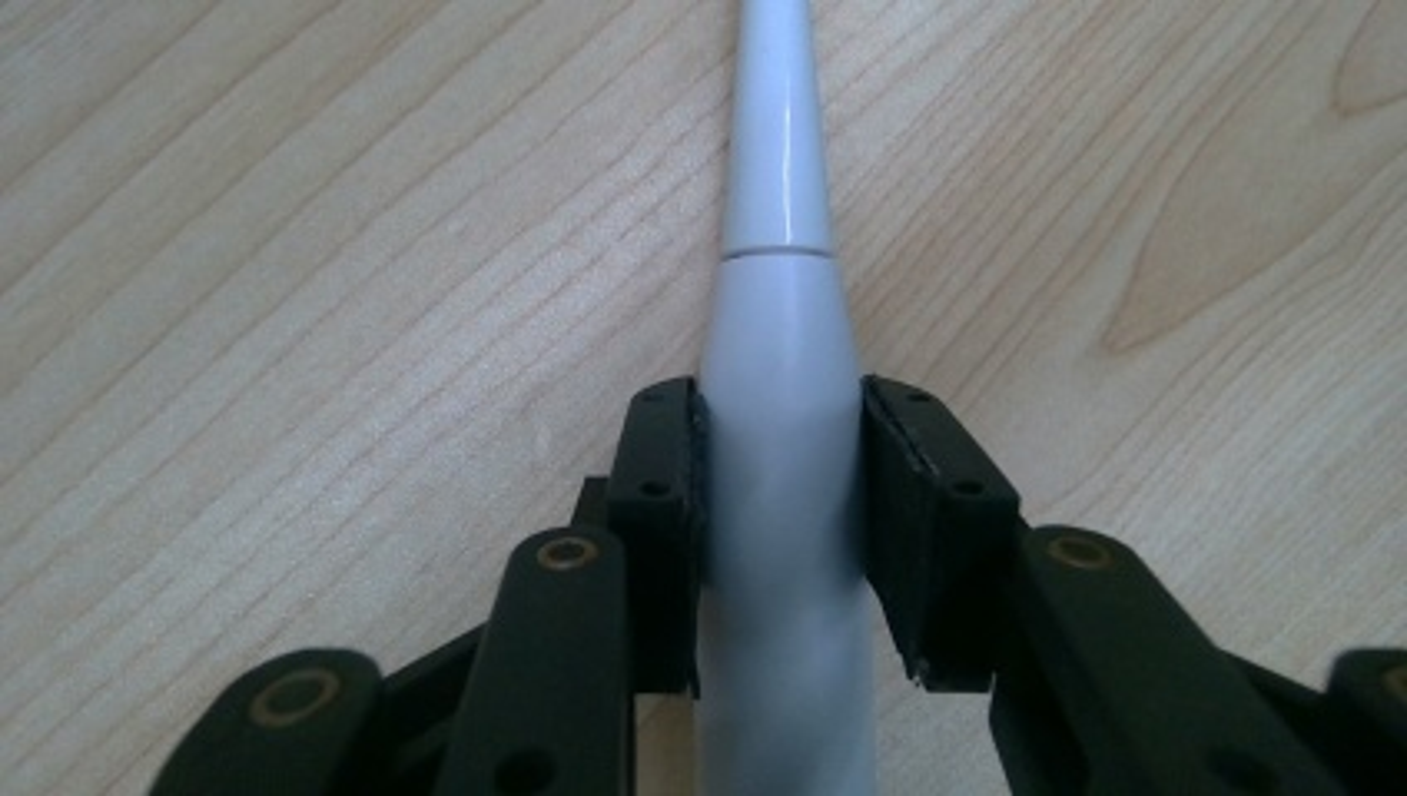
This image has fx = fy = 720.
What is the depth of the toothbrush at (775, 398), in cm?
8.6
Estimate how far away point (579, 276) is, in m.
0.110
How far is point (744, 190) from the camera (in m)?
0.089
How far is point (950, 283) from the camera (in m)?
0.114
